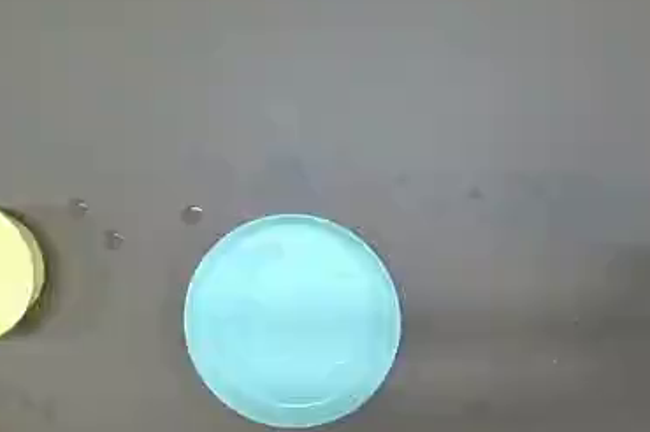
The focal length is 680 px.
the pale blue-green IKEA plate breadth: 7.2 inches
